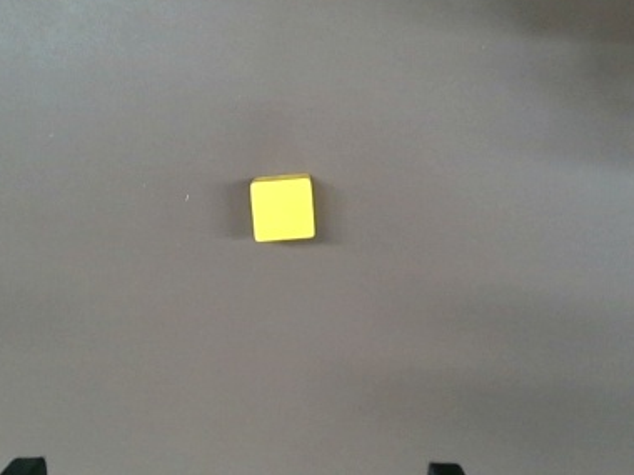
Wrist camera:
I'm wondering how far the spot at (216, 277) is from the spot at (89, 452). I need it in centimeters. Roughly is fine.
Approximately 22 cm.
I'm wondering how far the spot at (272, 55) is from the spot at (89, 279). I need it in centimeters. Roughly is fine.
Approximately 26 cm.
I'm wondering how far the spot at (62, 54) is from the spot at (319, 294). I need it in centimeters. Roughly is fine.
Approximately 31 cm.
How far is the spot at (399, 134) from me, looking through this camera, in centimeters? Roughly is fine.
About 57 cm.
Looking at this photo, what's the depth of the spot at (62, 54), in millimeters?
Somewhere near 547 mm.
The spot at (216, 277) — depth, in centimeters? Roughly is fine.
About 59 cm.
